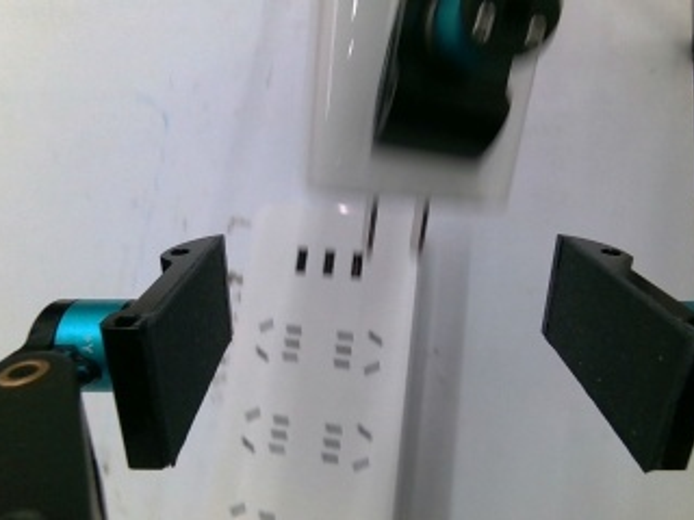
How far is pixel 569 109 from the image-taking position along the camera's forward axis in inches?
10.05

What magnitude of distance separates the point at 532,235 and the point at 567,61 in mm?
103

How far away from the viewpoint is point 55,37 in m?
0.338

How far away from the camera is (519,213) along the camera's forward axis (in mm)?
248

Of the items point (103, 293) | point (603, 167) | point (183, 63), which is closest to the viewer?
point (603, 167)

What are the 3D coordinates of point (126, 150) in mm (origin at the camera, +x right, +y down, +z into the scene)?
(-142, -71, 303)

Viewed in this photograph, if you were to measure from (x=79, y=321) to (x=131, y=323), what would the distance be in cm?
1.4

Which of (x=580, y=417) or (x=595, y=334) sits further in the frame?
(x=580, y=417)

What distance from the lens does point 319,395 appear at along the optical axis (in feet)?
0.714

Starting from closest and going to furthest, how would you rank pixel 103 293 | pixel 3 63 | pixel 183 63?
pixel 103 293 → pixel 183 63 → pixel 3 63

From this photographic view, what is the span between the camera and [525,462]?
22.1 cm

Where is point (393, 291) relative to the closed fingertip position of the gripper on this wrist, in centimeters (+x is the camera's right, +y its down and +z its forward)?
(1.2, 0.7, 10.9)

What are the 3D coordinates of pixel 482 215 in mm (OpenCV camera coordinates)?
(72, -24, 251)

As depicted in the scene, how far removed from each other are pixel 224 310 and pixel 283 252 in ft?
0.401

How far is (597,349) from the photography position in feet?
0.306

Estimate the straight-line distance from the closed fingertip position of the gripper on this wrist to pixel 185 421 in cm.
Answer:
5.3

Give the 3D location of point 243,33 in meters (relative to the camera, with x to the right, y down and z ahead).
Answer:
(-0.067, -0.148, 0.307)

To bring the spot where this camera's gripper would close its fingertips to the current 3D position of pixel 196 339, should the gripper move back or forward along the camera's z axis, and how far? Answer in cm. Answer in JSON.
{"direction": "back", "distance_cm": 2.3}

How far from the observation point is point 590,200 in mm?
243

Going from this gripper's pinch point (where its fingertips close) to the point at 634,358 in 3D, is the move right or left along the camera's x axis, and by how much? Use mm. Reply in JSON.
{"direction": "right", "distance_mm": 41}

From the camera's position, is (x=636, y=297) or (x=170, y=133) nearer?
(x=636, y=297)

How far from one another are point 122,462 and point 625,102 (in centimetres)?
33.6

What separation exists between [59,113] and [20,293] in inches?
4.91

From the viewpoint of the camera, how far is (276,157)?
28.2 cm

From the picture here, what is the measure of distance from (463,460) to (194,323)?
0.182 meters

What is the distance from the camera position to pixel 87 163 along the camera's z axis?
0.307 meters

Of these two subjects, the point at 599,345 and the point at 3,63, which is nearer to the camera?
the point at 599,345
